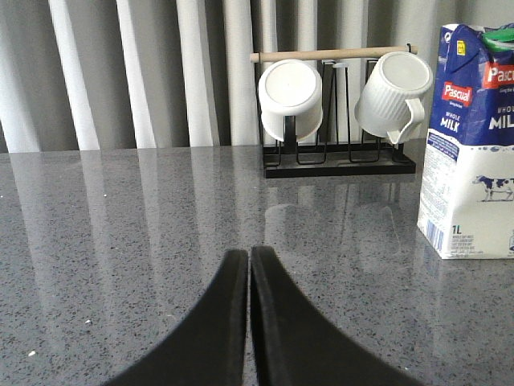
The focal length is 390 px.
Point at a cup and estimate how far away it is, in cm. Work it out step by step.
Location: (389, 110)
Edges: (367, 82), (422, 107)
Apparent span = √((422 - 367)² + (107 - 82)²) = 60 px
Physical span ≈ 8.2 cm
Distance from the camera = focal length × physical span / apparent span = 390 × 8.2 / 60 = 53.3 cm
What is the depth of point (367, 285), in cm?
32.9
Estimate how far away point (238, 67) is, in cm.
70.5
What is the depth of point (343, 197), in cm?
50.3
